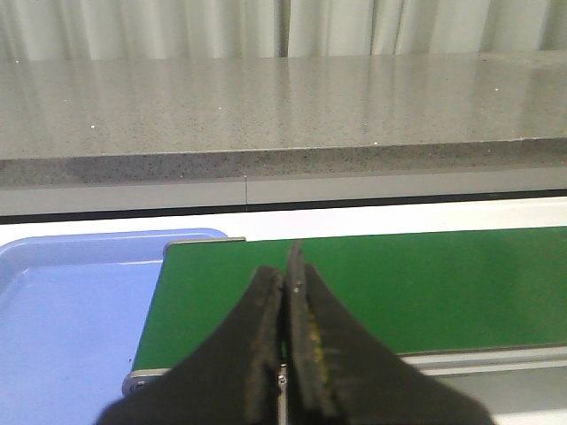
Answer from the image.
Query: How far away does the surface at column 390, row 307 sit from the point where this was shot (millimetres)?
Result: 348 mm
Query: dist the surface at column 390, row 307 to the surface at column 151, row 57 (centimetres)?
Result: 94.3 cm
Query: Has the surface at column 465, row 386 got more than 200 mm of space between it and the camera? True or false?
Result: true
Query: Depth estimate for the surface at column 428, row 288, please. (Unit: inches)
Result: 14.5 in
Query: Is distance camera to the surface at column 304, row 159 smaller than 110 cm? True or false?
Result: true
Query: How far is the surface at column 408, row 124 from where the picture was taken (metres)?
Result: 0.665 m
